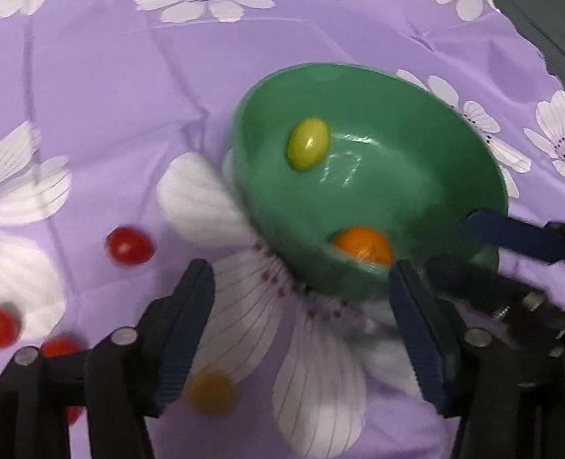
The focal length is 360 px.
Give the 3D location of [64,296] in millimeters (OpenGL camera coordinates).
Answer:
(-148, -51, -210)

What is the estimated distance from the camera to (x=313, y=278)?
212mm

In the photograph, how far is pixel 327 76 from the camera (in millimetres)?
290

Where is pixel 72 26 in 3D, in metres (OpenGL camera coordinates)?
(-0.295, 0.261, -0.368)

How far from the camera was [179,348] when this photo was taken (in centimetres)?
8.7

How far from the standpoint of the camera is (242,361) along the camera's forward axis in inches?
8.22

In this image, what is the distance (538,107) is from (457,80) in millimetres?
180

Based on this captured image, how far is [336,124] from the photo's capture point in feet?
1.053

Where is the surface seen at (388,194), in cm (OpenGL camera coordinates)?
(9.6, 3.1, -31.4)

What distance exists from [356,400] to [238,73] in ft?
1.107

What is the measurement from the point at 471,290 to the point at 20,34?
553 millimetres

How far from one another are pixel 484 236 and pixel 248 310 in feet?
0.469

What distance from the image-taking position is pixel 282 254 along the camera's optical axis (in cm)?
21.7

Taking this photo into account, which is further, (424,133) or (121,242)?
(424,133)

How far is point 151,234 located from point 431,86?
45.7cm

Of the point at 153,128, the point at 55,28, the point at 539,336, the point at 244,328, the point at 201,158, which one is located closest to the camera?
the point at 539,336

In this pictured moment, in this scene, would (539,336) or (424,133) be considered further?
(424,133)

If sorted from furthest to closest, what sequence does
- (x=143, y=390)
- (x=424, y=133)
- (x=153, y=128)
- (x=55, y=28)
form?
(x=55, y=28)
(x=424, y=133)
(x=153, y=128)
(x=143, y=390)

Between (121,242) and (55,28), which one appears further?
(55,28)

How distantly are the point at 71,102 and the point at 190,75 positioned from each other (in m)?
0.130

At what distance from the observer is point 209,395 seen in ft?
0.593

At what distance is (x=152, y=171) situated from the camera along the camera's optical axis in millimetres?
253

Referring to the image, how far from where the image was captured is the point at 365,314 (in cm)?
24.2
